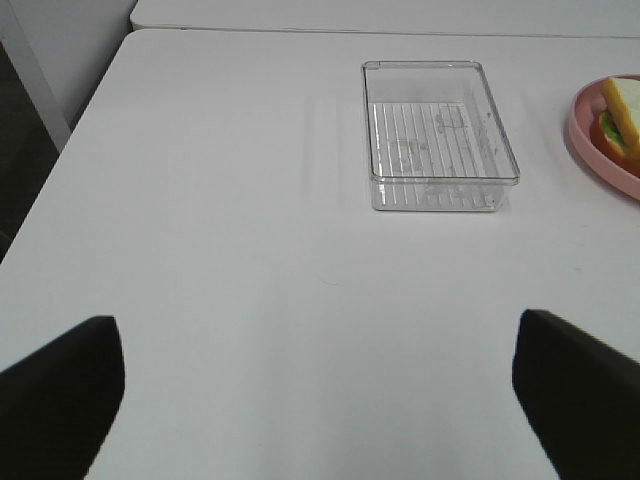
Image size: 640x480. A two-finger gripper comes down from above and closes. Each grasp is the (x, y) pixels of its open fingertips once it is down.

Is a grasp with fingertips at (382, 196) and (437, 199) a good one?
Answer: No

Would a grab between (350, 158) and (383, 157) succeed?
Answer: Yes

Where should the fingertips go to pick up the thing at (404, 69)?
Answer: [[465, 130], [509, 134]]

